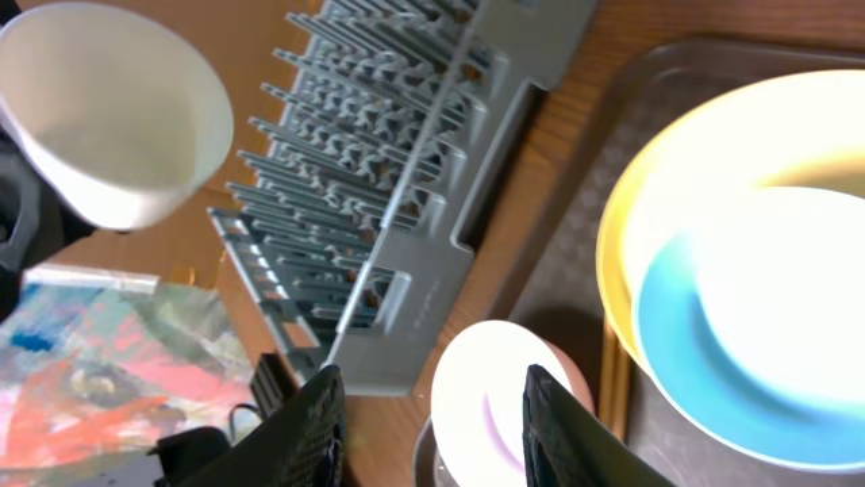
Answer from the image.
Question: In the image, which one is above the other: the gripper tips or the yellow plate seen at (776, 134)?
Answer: The yellow plate seen at (776, 134).

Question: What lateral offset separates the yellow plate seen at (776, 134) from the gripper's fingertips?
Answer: 18.5 centimetres right.

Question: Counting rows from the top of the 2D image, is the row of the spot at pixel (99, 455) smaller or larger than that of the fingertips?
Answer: Larger.

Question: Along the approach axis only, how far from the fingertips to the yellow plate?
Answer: 16.4 centimetres.

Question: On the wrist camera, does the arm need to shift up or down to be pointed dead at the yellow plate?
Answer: Up.

